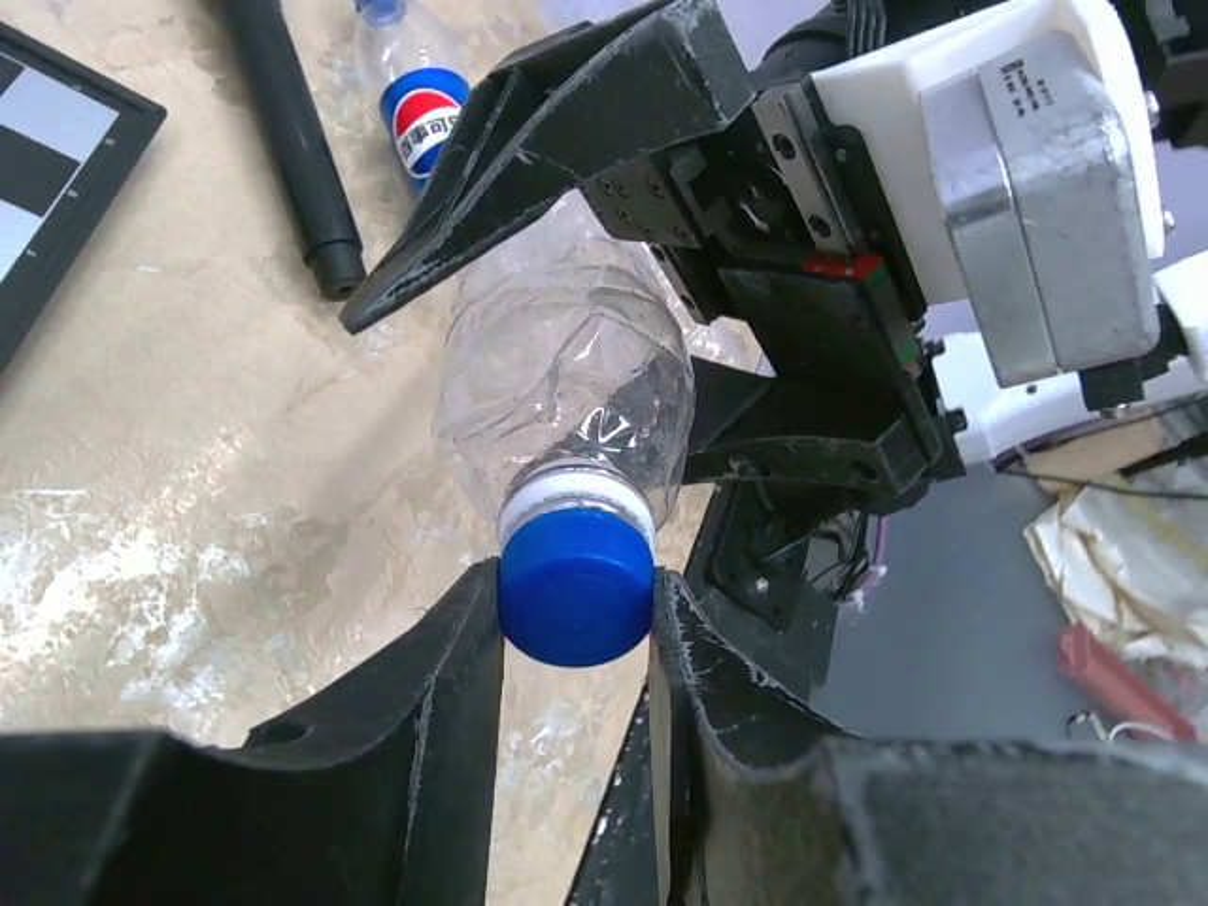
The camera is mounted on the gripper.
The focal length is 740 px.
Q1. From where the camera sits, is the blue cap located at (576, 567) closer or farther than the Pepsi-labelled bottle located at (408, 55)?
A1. Closer.

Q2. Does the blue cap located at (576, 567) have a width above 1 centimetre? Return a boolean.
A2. True

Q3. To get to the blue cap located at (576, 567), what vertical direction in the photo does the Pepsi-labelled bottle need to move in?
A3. Down.

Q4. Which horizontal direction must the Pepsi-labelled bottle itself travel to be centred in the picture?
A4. Right.

